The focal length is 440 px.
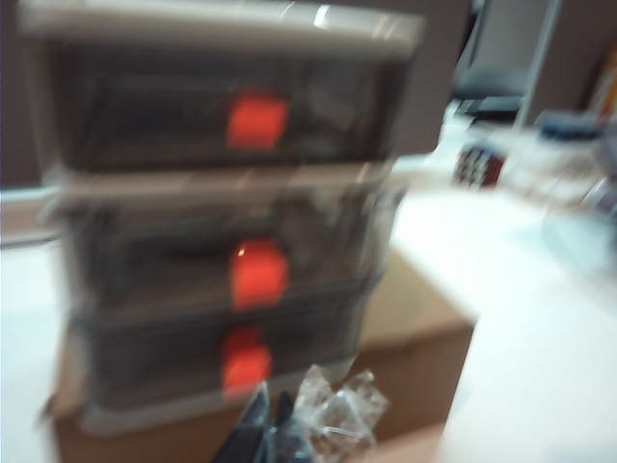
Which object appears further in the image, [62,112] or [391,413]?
[391,413]

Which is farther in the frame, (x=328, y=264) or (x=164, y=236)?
(x=328, y=264)

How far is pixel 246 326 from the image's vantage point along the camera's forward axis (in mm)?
189

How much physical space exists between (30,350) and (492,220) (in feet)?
2.005

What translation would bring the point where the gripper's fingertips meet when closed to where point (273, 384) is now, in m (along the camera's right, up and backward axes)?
(-0.012, -0.035, -0.115)

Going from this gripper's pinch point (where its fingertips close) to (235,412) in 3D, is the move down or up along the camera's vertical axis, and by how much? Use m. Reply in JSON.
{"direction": "down", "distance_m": 0.052}

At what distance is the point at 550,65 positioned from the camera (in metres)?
0.900

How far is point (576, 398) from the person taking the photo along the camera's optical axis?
0.355 metres

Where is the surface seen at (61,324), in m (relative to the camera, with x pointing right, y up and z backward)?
(-0.221, -0.080, -0.381)

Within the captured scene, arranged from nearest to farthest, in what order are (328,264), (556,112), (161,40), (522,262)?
(161,40)
(328,264)
(522,262)
(556,112)

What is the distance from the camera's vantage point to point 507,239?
62.2 cm

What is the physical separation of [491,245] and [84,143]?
0.558 m

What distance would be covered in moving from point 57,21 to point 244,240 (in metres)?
0.093

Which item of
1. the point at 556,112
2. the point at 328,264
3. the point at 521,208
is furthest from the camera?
the point at 556,112

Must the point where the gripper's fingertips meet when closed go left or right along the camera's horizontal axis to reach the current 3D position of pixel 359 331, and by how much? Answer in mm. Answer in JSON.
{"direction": "right", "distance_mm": 31}

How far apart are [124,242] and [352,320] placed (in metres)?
0.111

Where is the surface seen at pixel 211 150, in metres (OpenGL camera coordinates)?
(-0.037, 0.029, -0.155)

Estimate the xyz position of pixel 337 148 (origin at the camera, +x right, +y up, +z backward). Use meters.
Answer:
(0.008, 0.034, -0.174)

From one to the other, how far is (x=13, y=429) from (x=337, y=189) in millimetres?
275

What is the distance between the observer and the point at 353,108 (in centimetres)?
16.9

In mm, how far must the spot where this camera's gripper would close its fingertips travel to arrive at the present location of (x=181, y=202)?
86

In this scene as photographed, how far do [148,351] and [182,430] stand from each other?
59 mm

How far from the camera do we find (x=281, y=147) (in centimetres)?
16.4

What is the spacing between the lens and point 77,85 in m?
0.132

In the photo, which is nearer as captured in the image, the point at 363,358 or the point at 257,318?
the point at 257,318

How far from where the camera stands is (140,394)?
7.28 inches

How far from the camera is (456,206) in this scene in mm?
722
